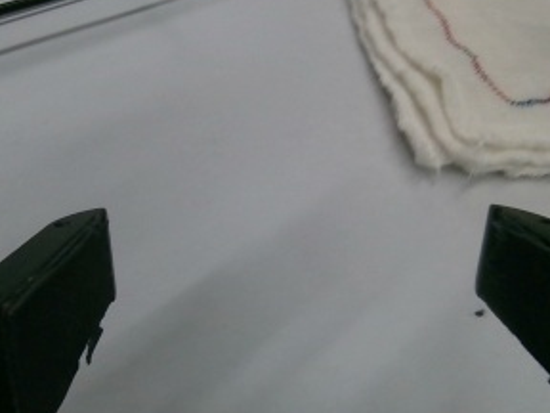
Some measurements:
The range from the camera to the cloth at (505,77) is 20.4 centimetres.
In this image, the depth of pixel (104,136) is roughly 16.5 centimetres.
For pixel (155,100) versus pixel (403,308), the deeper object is pixel (155,100).
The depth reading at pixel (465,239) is 17.1 centimetres.
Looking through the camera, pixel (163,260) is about 14.3 centimetres away.
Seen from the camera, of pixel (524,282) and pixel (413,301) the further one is pixel (413,301).
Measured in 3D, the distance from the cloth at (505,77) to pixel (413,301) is 12.5 centimetres.
